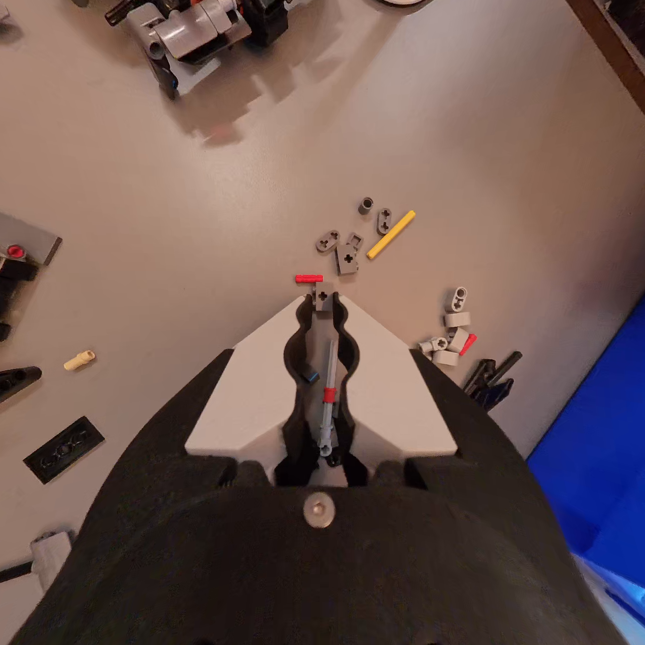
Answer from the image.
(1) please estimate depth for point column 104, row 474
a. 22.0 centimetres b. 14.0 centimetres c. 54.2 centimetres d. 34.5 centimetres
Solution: b
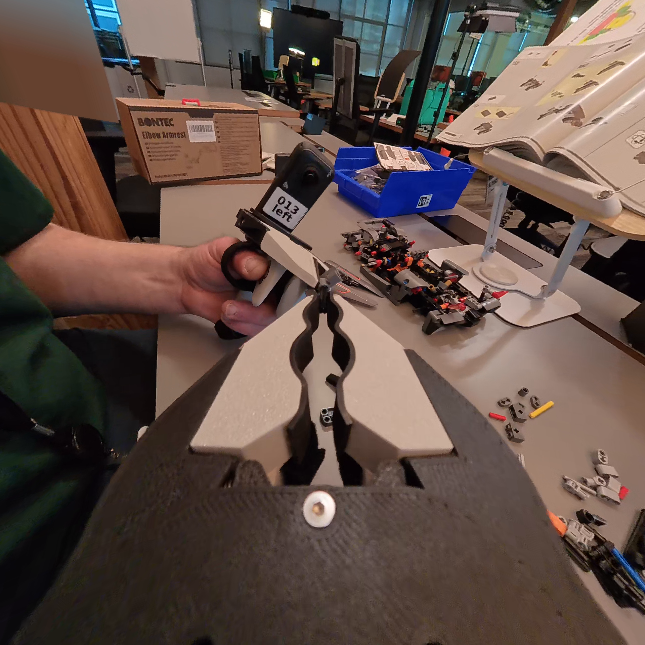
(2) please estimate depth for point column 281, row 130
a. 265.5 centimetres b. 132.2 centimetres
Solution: b
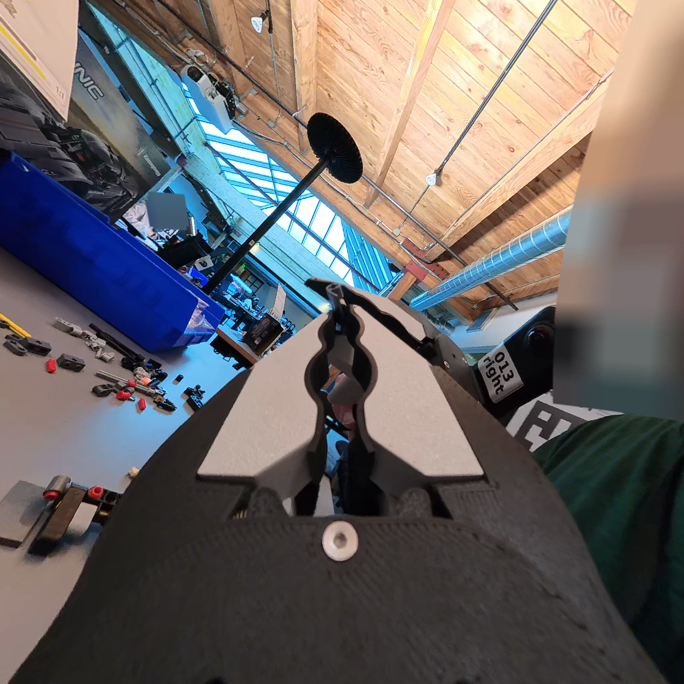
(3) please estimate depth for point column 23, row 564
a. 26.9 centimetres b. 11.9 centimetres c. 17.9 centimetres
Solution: b
